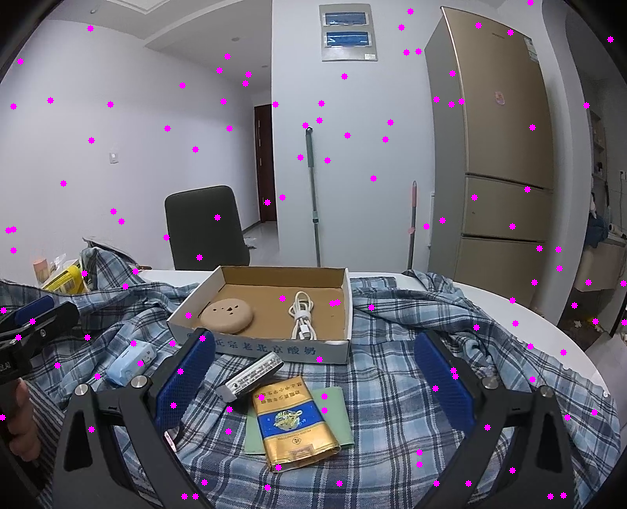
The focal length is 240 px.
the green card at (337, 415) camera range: 0.188 m
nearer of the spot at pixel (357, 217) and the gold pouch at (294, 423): the gold pouch at (294, 423)
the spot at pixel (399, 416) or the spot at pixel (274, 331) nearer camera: the spot at pixel (399, 416)
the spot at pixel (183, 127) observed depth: 2.033 m
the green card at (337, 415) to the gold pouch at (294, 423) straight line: 0.044 m
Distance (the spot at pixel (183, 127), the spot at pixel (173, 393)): 2.812 m
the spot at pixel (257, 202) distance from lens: 4.239 m
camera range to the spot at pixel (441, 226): 1.147 m
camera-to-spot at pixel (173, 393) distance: 0.064 m
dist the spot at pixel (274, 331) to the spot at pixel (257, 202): 4.195 m
